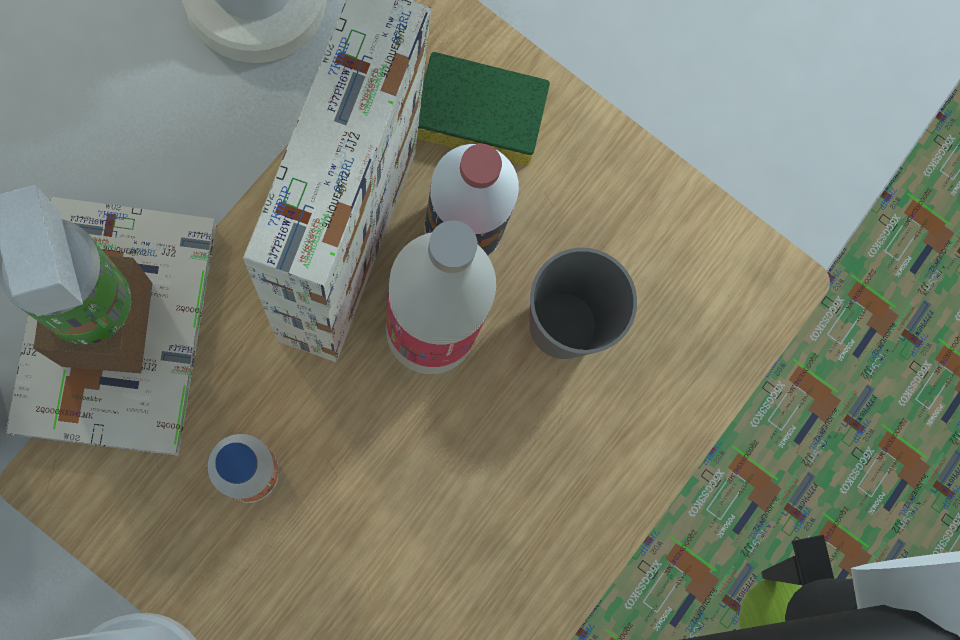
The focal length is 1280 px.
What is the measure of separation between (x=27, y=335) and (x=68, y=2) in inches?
11.78

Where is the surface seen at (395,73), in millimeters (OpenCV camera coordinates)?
(-54, -156, 813)

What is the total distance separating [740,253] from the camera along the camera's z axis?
1127 mm

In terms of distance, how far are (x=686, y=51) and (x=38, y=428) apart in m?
0.647

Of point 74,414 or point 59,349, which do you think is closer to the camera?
point 59,349

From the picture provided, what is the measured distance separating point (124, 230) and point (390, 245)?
22.2 cm

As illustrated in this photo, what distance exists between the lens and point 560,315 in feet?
3.606

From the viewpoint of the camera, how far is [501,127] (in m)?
1.092

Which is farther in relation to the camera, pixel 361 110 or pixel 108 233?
pixel 108 233

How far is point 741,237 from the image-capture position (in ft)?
3.708

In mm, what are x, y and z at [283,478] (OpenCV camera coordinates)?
(-162, 131, 1058)

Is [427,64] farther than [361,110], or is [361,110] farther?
[427,64]

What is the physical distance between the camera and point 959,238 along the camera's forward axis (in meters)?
2.009

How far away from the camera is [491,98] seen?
1096mm

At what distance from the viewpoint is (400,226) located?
110.6 cm

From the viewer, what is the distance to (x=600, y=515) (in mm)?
1074

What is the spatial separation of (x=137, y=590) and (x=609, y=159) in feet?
1.772
